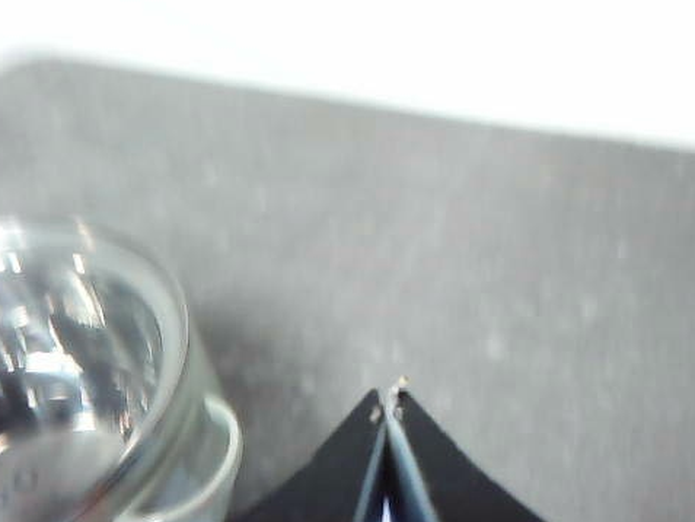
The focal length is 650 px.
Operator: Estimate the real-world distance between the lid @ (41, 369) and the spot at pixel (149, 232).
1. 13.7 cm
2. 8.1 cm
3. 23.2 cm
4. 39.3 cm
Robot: 3
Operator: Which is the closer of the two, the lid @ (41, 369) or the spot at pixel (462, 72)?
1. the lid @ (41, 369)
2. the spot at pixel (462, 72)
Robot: 1
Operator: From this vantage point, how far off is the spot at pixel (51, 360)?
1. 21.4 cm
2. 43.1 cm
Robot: 2
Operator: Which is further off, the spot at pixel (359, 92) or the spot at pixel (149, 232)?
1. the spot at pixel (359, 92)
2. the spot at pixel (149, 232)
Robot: 1
